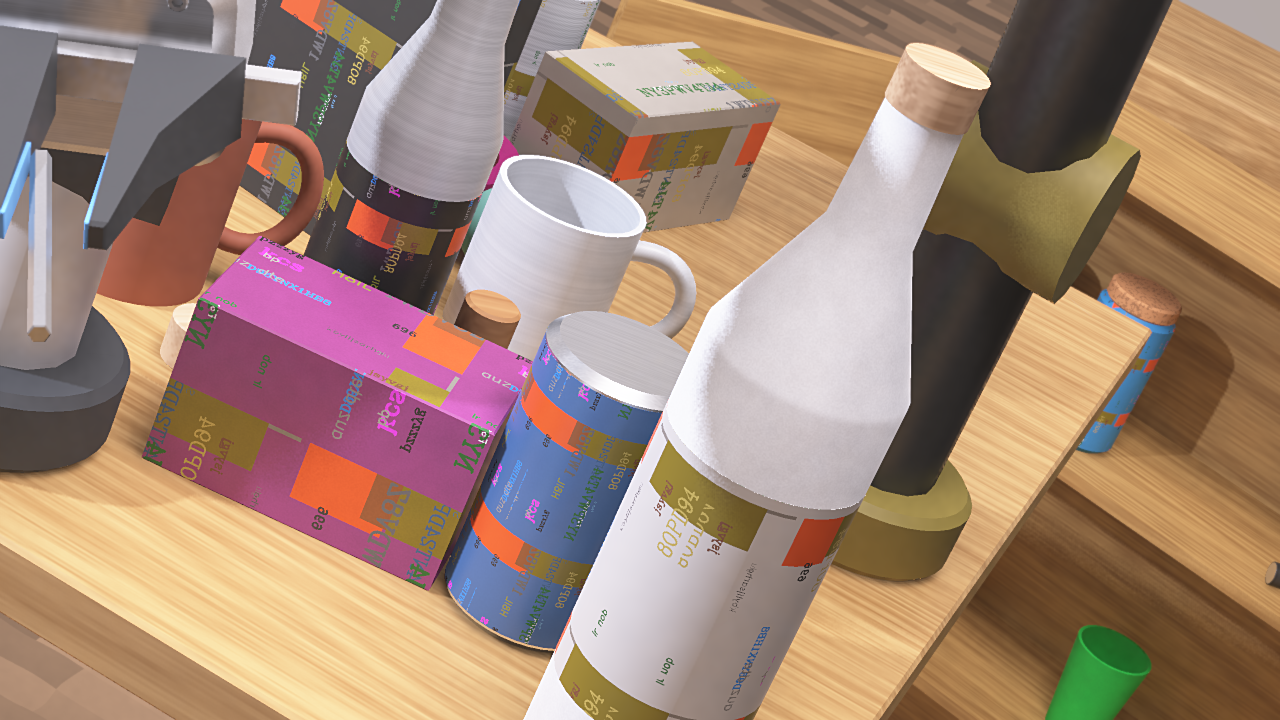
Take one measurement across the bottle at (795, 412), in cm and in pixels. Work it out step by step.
Actual size ≈ 7.5 cm
Edges: (685, 362), (885, 453)
Size in pixels = √((885 − 685)² + (453 − 362)²) = 220 px
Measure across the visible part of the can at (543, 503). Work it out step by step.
Actual size ≈ 13.3 cm
Edges: (486, 631), (628, 318)
Size in pixels = √((628 − 486)² + (631 − 318)²) = 344 px
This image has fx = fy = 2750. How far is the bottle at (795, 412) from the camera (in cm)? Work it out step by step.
Depth = focal length × actual size ÷ size in pixels = 2750 × 7.5 ÷ 220 = 93.8 cm
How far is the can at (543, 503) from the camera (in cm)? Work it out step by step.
Depth = focal length × actual size ÷ size in pixels = 2750 × 13.3 ÷ 344 = 106.3 cm
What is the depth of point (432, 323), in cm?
110.7
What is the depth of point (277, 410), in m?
1.063
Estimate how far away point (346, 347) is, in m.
1.062
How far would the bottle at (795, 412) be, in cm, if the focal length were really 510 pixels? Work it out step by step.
Depth = focal length × actual size ÷ size in pixels = 510 × 7.5 ÷ 220 = 17.4 cm
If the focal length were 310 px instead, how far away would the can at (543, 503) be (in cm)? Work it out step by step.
Depth = focal length × actual size ÷ size in pixels = 310 × 13.3 ÷ 344 = 12.0 cm
